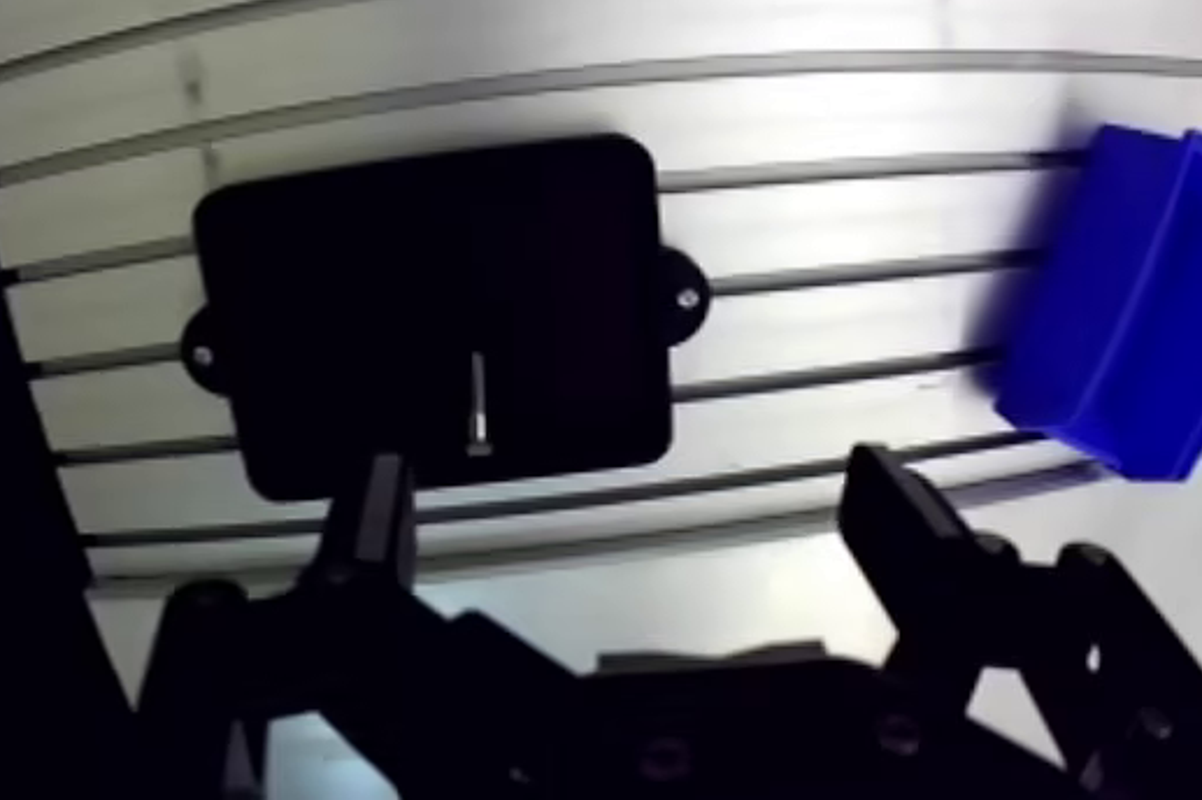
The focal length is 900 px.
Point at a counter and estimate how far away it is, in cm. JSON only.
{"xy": [424, 68], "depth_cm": 36.5}
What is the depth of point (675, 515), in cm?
43.8
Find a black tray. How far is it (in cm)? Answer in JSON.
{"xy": [335, 275], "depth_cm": 38.4}
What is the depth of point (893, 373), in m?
0.412
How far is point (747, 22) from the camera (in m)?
0.355
